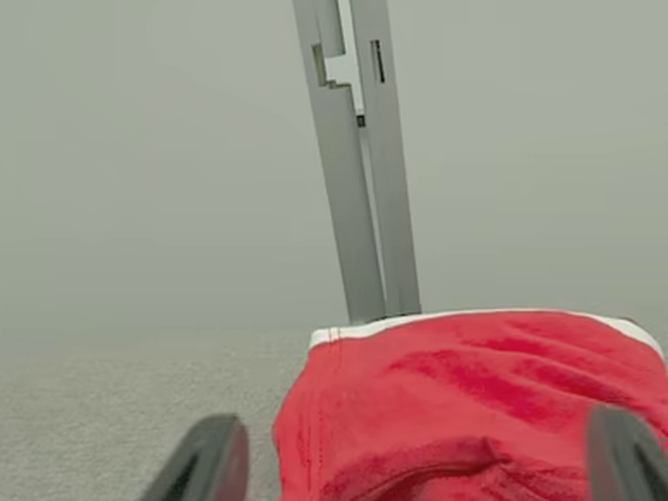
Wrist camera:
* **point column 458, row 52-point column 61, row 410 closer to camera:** point column 61, row 410
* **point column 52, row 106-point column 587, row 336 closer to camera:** point column 587, row 336
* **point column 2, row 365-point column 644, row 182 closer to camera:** point column 2, row 365
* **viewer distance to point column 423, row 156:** 0.782 m
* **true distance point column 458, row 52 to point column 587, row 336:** 0.434 m
